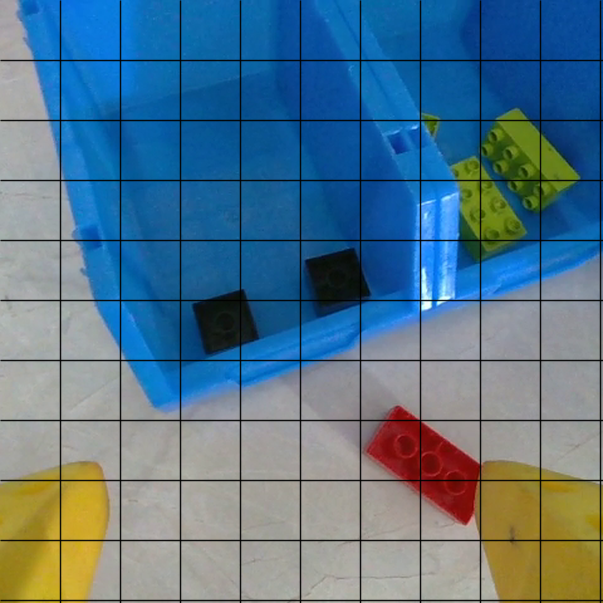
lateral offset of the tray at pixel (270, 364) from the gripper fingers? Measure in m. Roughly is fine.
0.01 to the left

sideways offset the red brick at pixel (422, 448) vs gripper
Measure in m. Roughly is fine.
0.07 to the right

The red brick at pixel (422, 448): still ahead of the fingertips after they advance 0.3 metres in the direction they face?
No.

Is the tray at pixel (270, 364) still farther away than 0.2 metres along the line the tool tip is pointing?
No.

